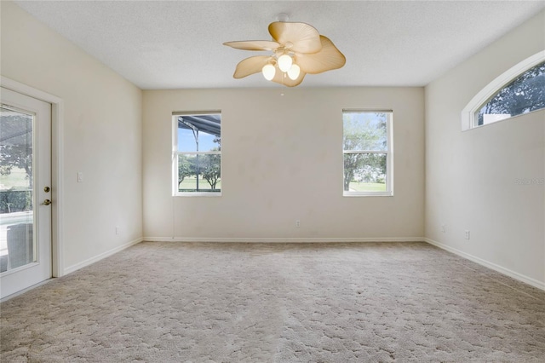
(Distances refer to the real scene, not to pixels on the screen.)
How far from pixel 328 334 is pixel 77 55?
410 centimetres

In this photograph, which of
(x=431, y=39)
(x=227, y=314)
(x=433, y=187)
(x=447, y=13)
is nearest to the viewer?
(x=227, y=314)

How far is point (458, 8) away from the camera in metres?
2.43

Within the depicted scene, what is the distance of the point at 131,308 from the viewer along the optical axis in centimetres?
218

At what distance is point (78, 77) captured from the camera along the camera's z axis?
318 centimetres

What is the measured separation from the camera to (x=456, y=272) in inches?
119

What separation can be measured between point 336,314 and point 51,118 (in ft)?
11.9

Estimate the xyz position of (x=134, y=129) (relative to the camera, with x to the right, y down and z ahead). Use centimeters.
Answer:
(-241, -90, 441)

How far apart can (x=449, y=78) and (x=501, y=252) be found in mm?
2553

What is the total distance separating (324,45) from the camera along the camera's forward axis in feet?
7.11

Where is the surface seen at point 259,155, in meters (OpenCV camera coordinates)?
(-0.24, -0.47, 4.54)

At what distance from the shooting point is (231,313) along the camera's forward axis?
2.11 meters

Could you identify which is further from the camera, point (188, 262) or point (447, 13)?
point (188, 262)

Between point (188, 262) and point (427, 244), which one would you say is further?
point (427, 244)

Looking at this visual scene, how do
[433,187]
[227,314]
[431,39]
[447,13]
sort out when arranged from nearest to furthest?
[227,314]
[447,13]
[431,39]
[433,187]

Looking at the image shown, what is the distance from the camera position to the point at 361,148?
464 centimetres

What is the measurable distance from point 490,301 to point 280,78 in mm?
3004

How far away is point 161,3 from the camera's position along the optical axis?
7.80 ft

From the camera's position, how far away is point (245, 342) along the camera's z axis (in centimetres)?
173

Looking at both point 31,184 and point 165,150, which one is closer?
point 31,184

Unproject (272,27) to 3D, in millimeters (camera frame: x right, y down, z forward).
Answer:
(3, -1180, 1943)

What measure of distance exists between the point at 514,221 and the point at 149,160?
536 centimetres

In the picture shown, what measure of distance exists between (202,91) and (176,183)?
1754 mm
